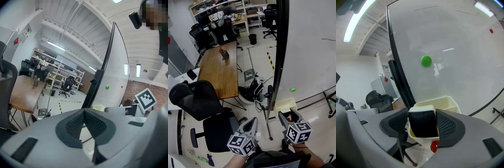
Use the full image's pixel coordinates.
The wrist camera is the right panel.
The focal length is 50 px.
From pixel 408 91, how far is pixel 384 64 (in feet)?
10.195

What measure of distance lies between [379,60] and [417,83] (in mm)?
3125

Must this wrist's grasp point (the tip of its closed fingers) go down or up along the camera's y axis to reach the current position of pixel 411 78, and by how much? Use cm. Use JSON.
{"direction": "up", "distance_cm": 6.8}

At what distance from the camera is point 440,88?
149 mm

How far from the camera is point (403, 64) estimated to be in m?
0.151

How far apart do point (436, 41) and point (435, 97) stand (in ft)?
0.593

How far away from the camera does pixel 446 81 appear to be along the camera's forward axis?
0.143 m

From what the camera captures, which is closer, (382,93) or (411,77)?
(411,77)

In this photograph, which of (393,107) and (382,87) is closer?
(393,107)

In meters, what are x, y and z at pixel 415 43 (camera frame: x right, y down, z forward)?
(-0.015, -0.130, 0.135)

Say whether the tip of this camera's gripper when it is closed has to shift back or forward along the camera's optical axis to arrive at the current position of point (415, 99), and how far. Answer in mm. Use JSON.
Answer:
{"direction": "forward", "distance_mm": 59}

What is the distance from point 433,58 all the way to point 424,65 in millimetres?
36

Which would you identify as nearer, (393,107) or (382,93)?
(393,107)

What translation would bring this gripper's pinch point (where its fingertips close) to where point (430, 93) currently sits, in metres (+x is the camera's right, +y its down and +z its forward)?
(0.036, -0.020, 0.050)

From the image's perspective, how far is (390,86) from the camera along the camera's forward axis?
1924 millimetres

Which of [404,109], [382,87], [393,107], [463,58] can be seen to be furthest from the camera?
[382,87]

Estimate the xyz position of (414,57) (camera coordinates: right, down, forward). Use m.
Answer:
(-0.018, -0.082, 0.145)

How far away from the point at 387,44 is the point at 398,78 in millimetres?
3142

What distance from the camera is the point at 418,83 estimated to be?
15.6cm

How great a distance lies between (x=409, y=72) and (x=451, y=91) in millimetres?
148

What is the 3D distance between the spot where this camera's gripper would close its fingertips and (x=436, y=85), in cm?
8.3

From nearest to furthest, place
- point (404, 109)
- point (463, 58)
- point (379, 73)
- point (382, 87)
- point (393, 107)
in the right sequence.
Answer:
point (404, 109), point (463, 58), point (393, 107), point (382, 87), point (379, 73)

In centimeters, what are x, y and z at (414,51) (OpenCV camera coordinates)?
(-1.7, -10.4, 14.1)

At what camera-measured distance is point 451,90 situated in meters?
0.145

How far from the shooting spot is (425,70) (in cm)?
14.7

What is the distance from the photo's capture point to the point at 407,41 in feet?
0.447

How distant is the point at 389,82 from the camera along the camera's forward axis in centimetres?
192.4
